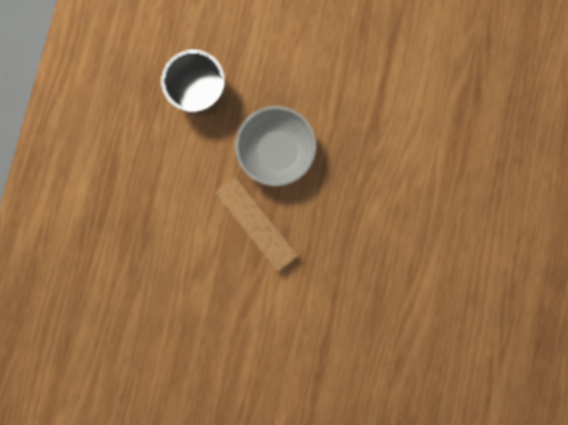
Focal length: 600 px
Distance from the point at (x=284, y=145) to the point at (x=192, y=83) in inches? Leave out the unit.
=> 4.9
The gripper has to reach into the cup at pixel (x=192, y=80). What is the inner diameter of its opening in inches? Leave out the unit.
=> 2.4
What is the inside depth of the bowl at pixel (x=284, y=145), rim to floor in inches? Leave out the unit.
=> 1.3
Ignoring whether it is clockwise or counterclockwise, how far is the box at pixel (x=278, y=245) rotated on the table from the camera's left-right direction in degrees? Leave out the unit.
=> 52
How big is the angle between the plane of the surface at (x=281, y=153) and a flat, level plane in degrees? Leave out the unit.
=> 0
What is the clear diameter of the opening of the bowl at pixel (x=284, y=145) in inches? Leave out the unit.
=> 3.1
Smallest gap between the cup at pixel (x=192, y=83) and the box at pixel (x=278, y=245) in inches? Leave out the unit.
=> 2.9
